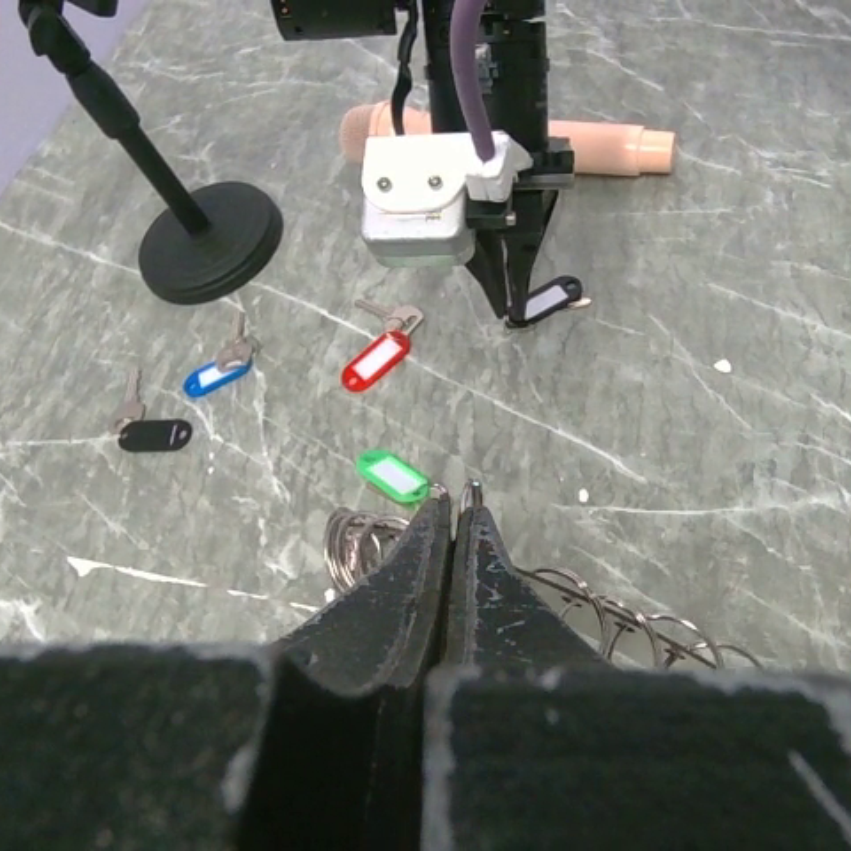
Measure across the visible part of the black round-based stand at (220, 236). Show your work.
Real size ≈ 10.8 cm
Edge pixels: (148, 286), (272, 201)
Size in the image = √((272 − 148)² + (286 − 201)²) = 150 px
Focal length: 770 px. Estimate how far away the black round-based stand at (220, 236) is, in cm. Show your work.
Distance = focal length × real size / size in the image = 770 × 10.8 / 150 = 55.4 cm
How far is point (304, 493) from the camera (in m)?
0.44
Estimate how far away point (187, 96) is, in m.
0.69
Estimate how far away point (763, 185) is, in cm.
48.0
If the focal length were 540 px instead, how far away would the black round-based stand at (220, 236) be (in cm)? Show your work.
Distance = focal length × real size / size in the image = 540 × 10.8 / 150 = 38.9 cm
